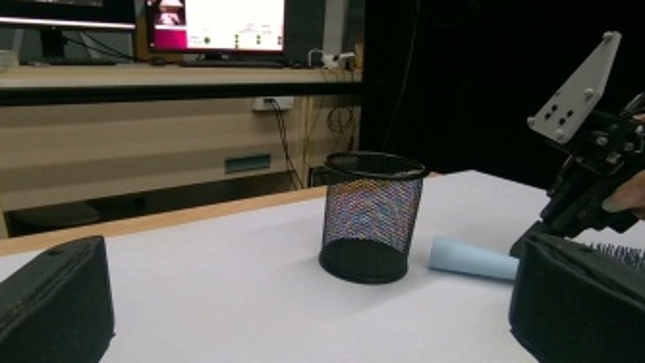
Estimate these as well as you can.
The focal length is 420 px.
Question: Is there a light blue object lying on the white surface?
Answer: Yes, a light blue object is lying on the white surface.

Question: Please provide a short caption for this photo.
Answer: A robotic gripper's view of objects on a white tabletop, with computer monitors in the background.

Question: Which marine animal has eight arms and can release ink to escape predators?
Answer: The octopus

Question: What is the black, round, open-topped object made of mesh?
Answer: A mesh pen holder

Question: What width must the gripper clear to close on the cup at pixel [369, 219], in centimeters? Answer in JSON.
Answer: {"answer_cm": 7.8}

